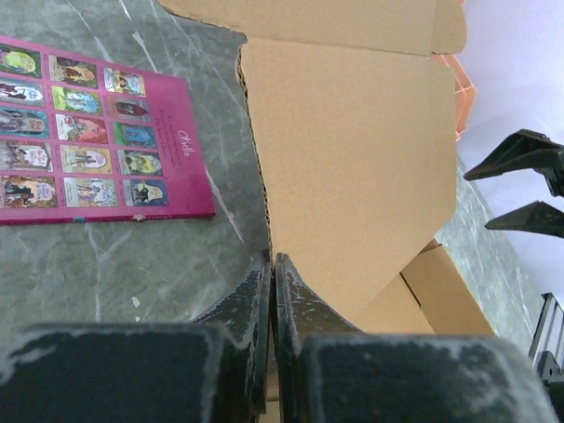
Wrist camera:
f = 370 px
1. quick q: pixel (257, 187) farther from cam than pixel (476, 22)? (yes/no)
no
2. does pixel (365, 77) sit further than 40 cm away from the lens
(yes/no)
no
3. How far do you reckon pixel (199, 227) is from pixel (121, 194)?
6.3 cm
